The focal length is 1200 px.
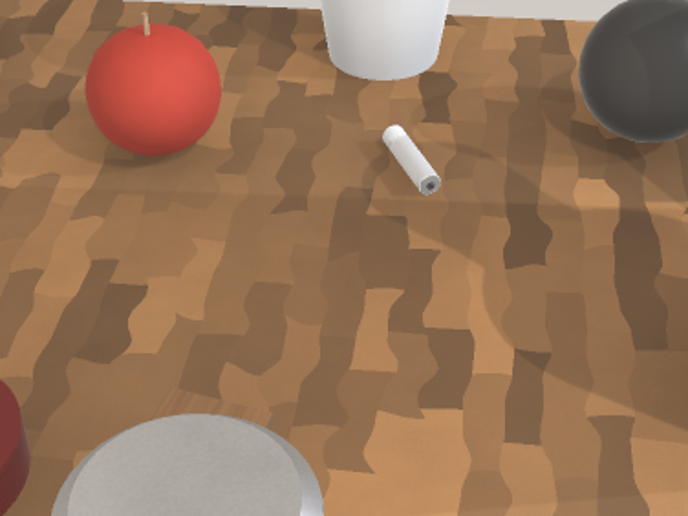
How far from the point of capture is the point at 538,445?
41.9 cm

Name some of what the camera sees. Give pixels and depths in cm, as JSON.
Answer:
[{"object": "ball", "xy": [654, 68], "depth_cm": 52.1}]

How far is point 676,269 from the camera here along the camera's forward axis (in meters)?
0.494

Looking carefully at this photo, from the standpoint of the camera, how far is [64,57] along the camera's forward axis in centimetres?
63.4

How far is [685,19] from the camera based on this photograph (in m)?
0.525

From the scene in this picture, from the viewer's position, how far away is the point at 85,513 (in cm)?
22.7

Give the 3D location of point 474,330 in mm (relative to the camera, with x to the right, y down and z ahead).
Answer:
(50, 28, 466)

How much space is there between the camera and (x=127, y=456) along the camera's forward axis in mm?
238

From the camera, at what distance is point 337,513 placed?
15.59 inches

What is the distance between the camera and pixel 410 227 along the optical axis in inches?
20.34
